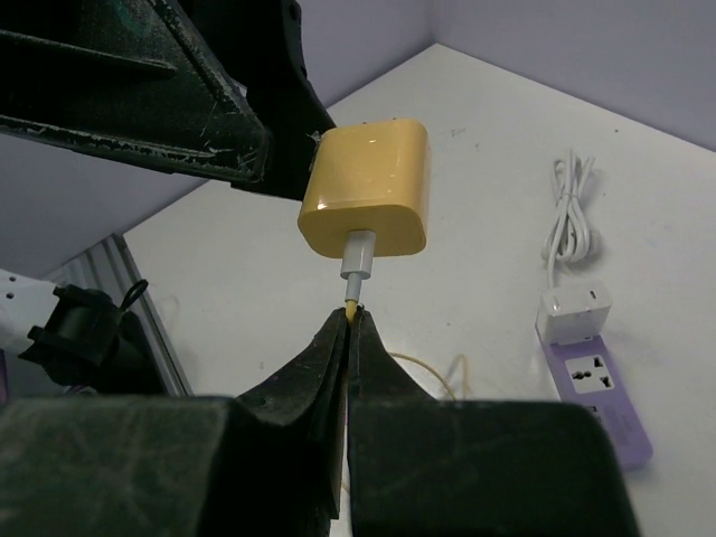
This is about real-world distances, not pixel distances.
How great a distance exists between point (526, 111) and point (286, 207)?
1.328ft

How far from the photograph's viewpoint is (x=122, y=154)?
114 mm

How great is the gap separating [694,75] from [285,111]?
0.56 m

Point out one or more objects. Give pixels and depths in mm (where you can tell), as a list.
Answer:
- white cube adapter (573, 311): 382 mm
- purple power strip (600, 386): 393 mm
- plug (367, 182): 141 mm
- thin yellow cable (354, 304)

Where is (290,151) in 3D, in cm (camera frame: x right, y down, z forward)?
(-3.6, -5.4, 20.5)

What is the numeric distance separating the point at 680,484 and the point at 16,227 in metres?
0.86

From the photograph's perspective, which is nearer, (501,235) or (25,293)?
(25,293)

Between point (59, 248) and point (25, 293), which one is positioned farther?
point (59, 248)

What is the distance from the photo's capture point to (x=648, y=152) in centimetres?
58.2

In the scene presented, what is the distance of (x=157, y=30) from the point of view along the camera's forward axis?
0.376 feet

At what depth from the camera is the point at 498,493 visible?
0.03 metres

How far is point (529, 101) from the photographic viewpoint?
0.70 m

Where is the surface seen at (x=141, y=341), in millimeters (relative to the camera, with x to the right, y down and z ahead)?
(-294, 98, 570)

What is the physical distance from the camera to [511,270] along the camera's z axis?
1.714 ft

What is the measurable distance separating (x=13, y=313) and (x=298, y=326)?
11.08 inches

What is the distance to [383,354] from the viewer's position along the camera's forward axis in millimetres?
102

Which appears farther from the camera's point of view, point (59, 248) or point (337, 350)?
point (59, 248)

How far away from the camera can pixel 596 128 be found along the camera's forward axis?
0.63 m
